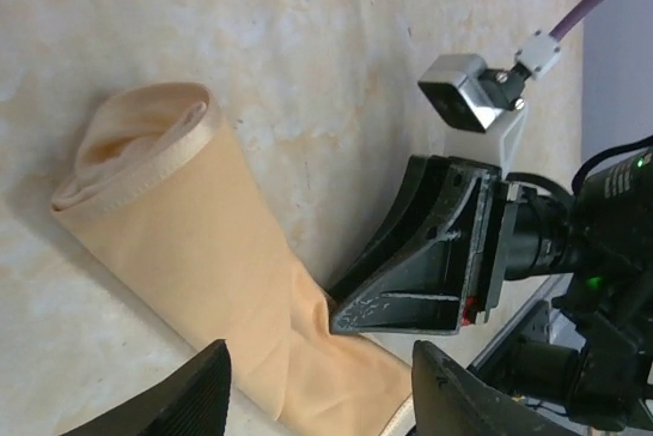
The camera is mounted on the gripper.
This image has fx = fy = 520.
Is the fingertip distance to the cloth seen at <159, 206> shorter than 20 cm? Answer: Yes
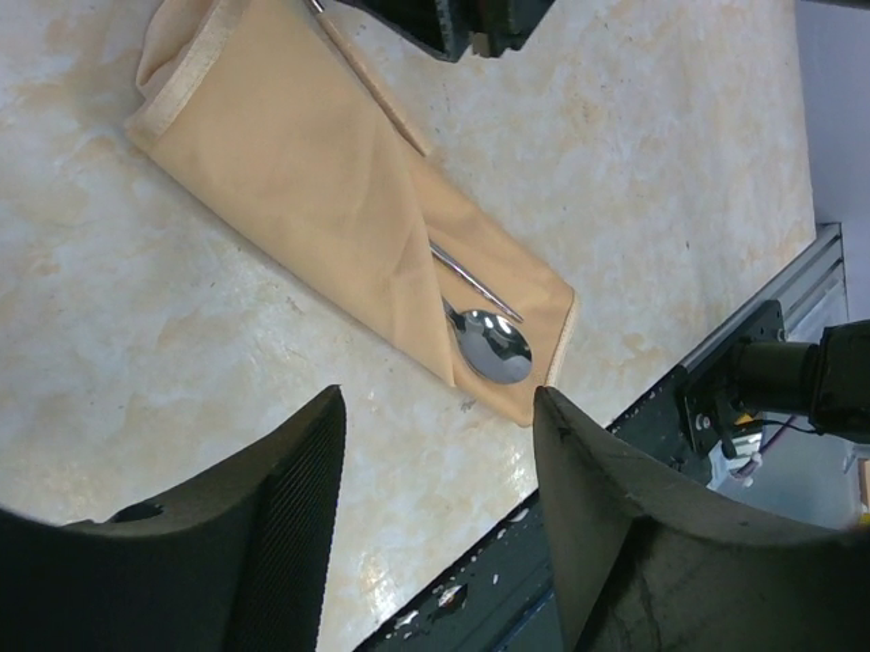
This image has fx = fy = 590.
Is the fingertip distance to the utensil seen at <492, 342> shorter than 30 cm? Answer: Yes
